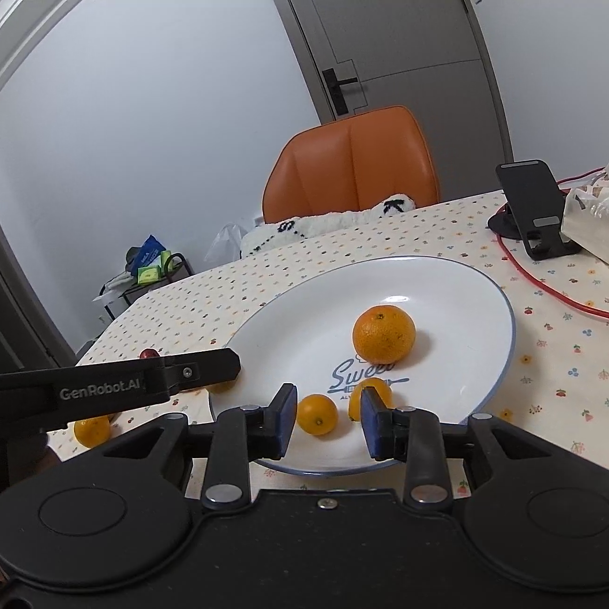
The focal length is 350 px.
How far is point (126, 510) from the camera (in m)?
0.04
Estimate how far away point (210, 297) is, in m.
0.47
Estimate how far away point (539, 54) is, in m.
0.80
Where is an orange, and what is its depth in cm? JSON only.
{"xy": [383, 335], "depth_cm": 22.2}
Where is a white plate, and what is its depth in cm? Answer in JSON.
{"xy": [297, 339], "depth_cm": 29.0}
